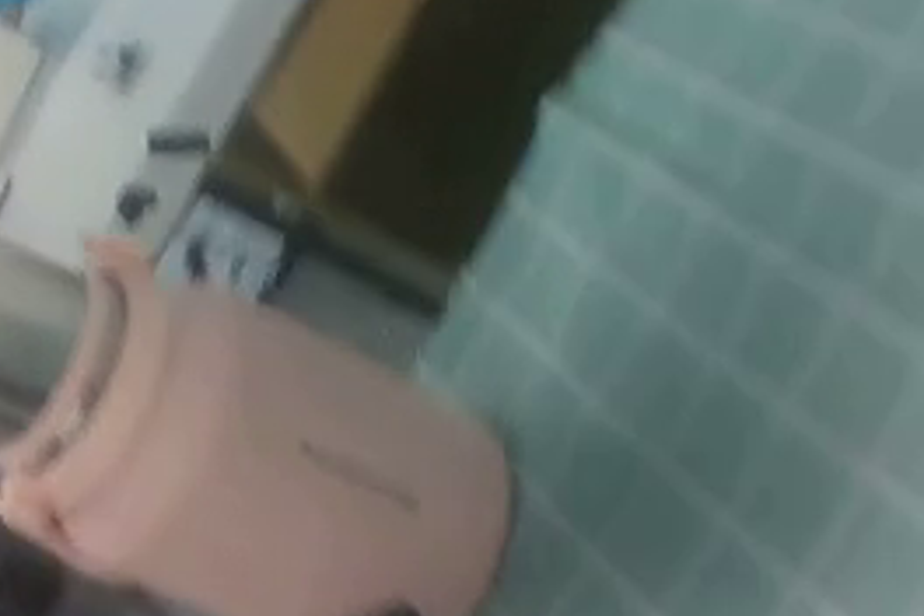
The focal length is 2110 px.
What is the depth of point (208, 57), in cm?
126.2
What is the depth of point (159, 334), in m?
0.753
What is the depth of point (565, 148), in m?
0.930
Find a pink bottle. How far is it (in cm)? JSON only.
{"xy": [222, 460], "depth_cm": 74.3}
